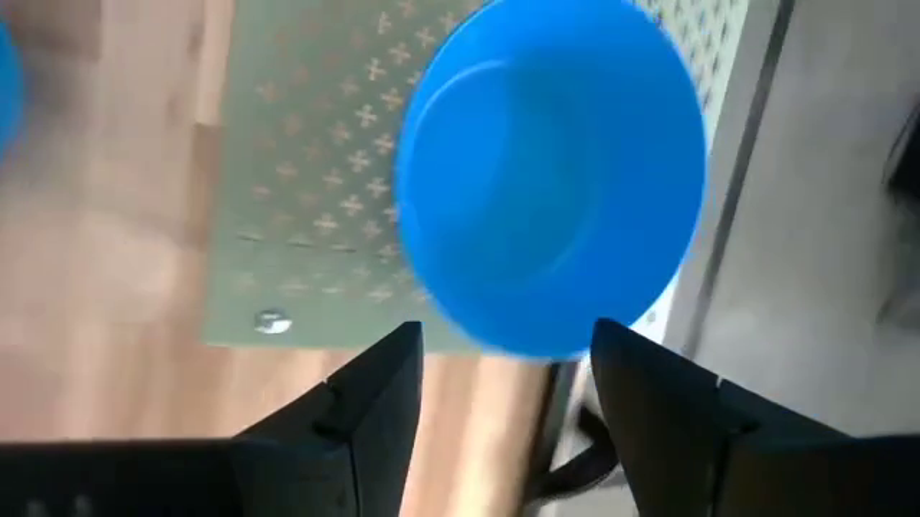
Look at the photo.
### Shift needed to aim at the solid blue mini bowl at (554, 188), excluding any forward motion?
Right by 3cm; up by 1cm.

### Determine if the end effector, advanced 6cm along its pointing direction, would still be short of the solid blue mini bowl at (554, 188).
Yes.

